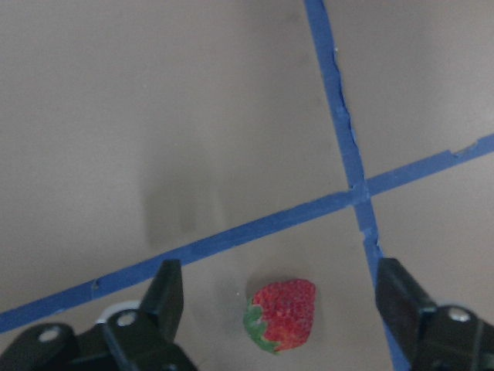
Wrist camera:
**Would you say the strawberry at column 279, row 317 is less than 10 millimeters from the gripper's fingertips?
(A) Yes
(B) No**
(B)

